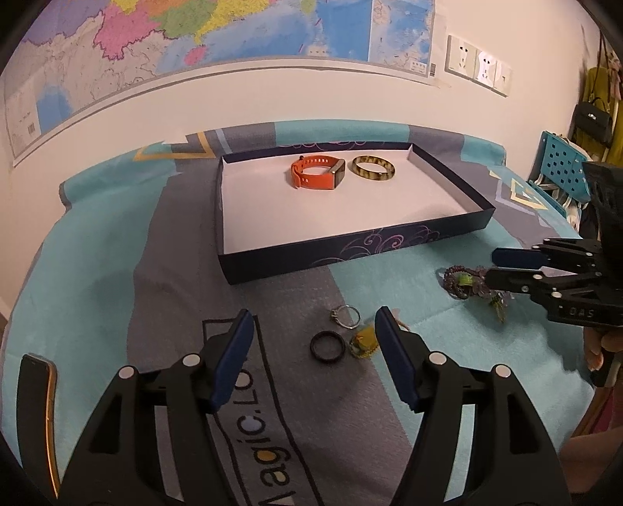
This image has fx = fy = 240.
**Question:** Estimate the true distance between point (325,359) and point (513,189). (in inches) Just the number.
**Answer:** 18.8

**Question:** Which one is more in the foreground, point (513,189) or point (325,359)?
**Answer:** point (325,359)

**Question:** Order point (174,95) and point (180,396) by distance to the camera: which is closest?
**Answer:** point (180,396)

